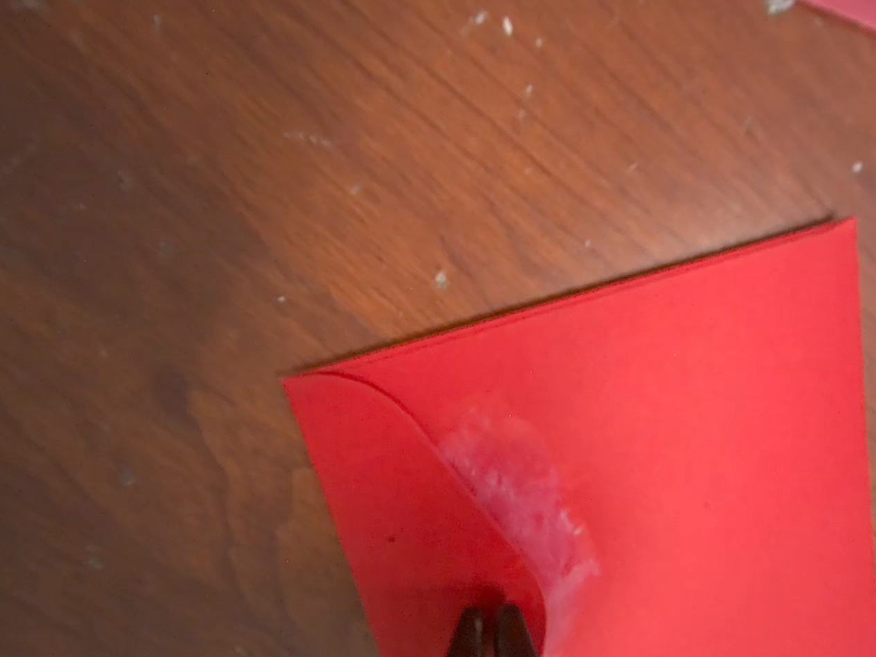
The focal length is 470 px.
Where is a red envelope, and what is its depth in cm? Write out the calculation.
Location: (602, 458)
Opposite edges: (366, 610), (867, 466)
Apparent size = sqrt((867 - 366)^2 + (610 - 466)^2) = 521 px
Physical size: about 11.0 cm
Depth = focal length * physical size / apparent size = 470 * 11.0 / 521 = 9.9 cm
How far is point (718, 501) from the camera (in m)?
0.10
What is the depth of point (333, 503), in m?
0.09
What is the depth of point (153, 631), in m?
0.10
